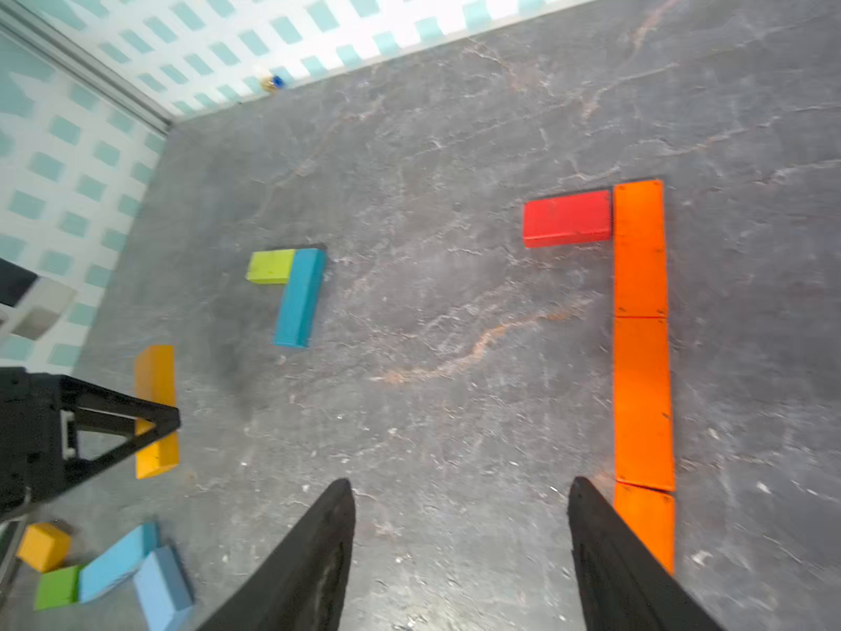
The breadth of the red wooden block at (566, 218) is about 34 mm.
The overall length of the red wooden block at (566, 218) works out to 61 mm.
